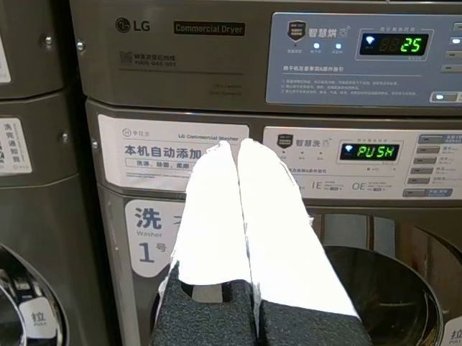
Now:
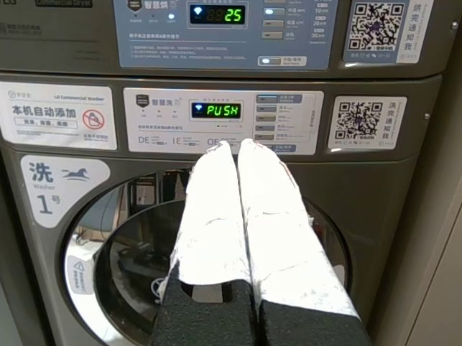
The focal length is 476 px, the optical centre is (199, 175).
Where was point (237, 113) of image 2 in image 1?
[393, 155]
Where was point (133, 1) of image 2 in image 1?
[295, 28]
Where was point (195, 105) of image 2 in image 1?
[346, 145]
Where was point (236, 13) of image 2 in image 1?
[414, 42]
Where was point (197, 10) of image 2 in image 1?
[369, 39]
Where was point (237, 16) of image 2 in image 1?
[416, 46]
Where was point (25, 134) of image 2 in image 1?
[136, 177]
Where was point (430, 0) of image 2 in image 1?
out of view
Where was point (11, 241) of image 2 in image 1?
[93, 287]
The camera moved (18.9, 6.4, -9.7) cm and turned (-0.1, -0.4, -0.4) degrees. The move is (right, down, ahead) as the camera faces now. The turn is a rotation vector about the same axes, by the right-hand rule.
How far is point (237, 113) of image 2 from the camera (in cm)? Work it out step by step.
Match in image 1: (393, 155)
Lens distortion: small
Corrected for the turn = (393, 155) rotated by (0.1, 0.4, 0.4) degrees = (397, 155)
Parallax in x = 397 - 237 = 160 px
Pixels from centre = 397 - 199 = 198 px
Depth = (focal length * move right - pixels from centre * move ahead) / parallax = (476 * 18.9 - 198 * (-9.7)) / 160 = (8996.4 - (-1920.6)) / 160 = 10917 / 160 = 68.2 cm
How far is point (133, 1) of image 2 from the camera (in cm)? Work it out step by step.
Match in image 1: (295, 28)
Lens distortion: small
Corrected for the turn = (295, 28) rotated by (0.1, 0.4, 0.4) degrees = (300, 28)
Parallax in x = 300 - 133 = 167 px
Pixels from centre = 300 - 199 = 101 px
Depth = (focal length * move right - pixels from centre * move ahead) / parallax = (476 * 18.9 - 101 * (-9.7)) / 167 = (8996.4 - (-979.7)) / 167 = 9976.1 / 167 = 59.7 cm
